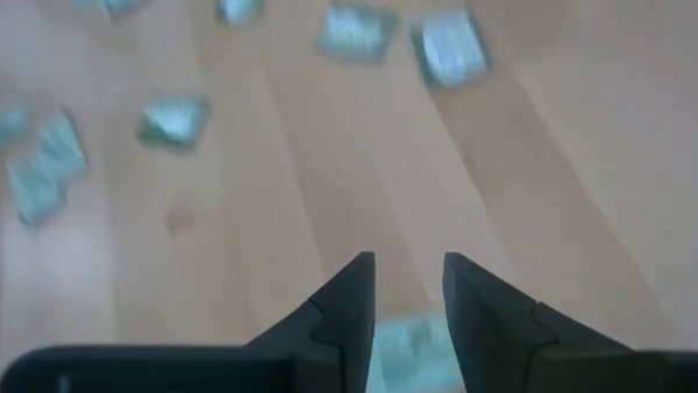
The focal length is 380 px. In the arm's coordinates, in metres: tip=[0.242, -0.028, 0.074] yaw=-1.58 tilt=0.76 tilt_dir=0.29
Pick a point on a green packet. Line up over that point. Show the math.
Green packet: at (361, 25)
Where the gripper would land: (440, 306)
Error right in the image ≈ -0.040 m
Error up in the image ≈ 0.183 m
Image right, in the arm's axes = (cos(yaw), sin(yaw)) = (cos(-1.58), sin(-1.58)) = (-0.009, -1.000)
Image up, in the arm's axes = (-sin(yaw), cos(yaw)) = (1.000, -0.009)
Move = error right · image right + error up · image up = -0.040 · (-0.009, -1.000) + 0.183 · (1.000, -0.009) = (0.183, 0.038) m
Target = tip + move = (0.242, -0.028) + (0.183, 0.038) = (0.425, 0.010) m
Distance to move = √(0.183² + 0.038²) = 0.187 m
Already lined up (within 0.02 m)? 0.187 ≥ 0.02, so no
